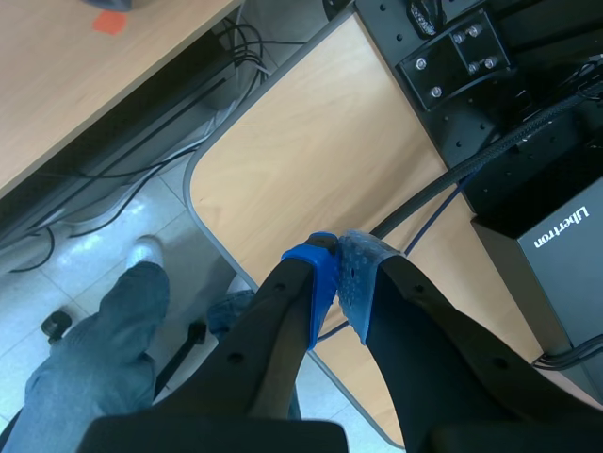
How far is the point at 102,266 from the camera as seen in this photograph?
110.0 centimetres

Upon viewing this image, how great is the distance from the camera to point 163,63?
0.35 metres

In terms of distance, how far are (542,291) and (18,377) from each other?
1.44 metres

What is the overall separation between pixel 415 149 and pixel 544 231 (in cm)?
14.3

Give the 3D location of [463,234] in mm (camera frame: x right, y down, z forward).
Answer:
(178, 1, 415)

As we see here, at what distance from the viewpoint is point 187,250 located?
1.12 metres

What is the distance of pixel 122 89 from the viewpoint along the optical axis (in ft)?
1.12

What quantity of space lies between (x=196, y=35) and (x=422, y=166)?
0.847ft

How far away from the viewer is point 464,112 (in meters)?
0.37

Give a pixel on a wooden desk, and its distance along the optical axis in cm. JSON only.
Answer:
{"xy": [312, 160], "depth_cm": 37.1}

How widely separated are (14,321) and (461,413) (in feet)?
4.57

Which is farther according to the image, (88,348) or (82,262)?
(82,262)

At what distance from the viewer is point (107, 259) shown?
1.10m

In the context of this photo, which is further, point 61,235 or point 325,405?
point 325,405

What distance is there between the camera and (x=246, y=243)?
383 millimetres

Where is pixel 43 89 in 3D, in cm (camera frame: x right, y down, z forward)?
(-23.6, -13.1, 33.2)

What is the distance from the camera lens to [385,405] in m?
0.46

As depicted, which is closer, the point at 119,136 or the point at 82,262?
the point at 119,136
